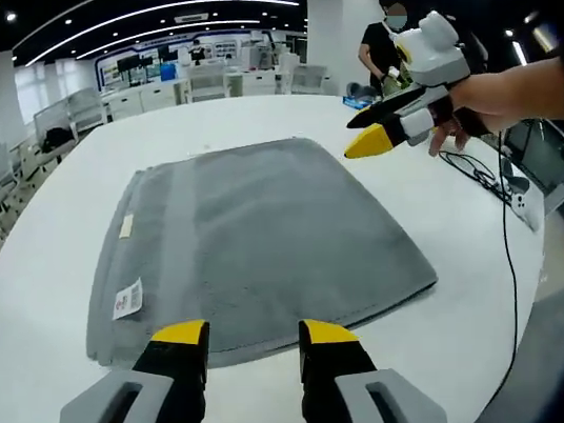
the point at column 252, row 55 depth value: 281.5 cm
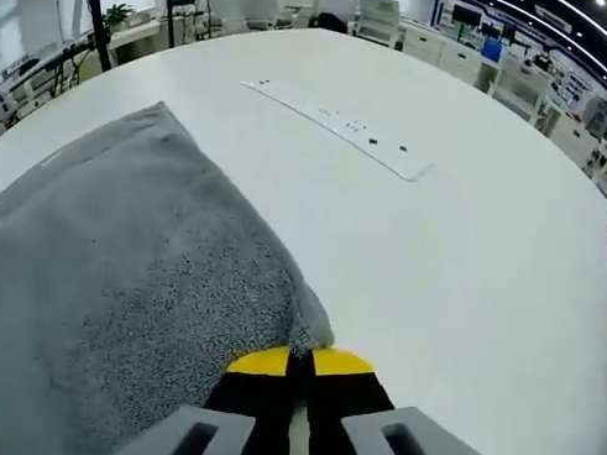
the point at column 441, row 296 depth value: 14.7 cm
